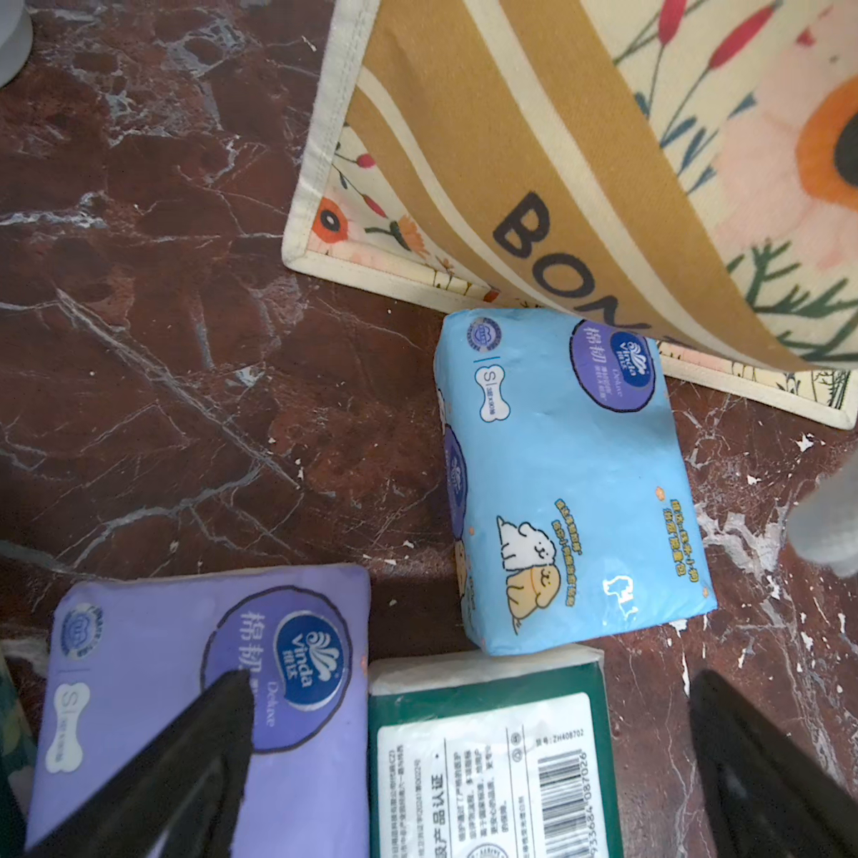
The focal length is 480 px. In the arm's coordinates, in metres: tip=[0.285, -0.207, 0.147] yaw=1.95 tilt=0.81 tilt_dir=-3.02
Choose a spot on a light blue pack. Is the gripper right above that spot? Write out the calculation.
Light blue pack: pixel (580, 561)
Where the gripper would land: (397, 636)
Error right in the picture ≈ 0.062 m
Error up in the picture ≈ 0.029 m
Picture right, in the arm's axes = (cos(yaw), sin(yaw)) = (cos(1.95), sin(1.95)) = (-0.370, 0.929)
Picture up, in the arm's axes = (-sin(yaw), cos(yaw)) = (-0.929, -0.370)
Move = error right * picture right + error up * picture up = 0.062 * (-0.370, 0.929) + 0.029 * (-0.929, -0.370) = (-0.050, 0.047) m
New position = tip + move = (0.285, -0.207) + (-0.050, 0.047) = (0.235, -0.160) m
Distance to move = sqrt((-0.050)^2 + 0.047^2) = 0.069 m
Lined up (within 0.02 m)? 0.069 >= 0.02, so no
